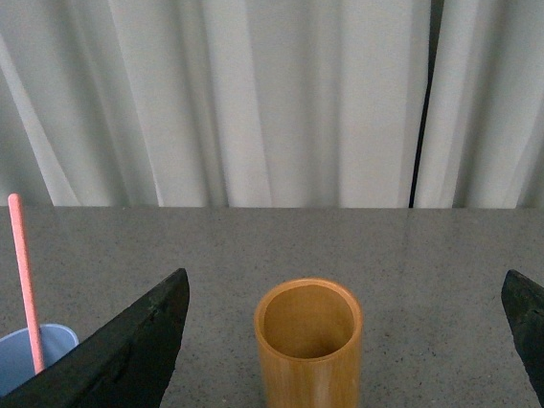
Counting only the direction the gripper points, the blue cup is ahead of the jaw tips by 13 centimetres.
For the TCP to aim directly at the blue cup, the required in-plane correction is 21 centimetres left and 19 centimetres down.
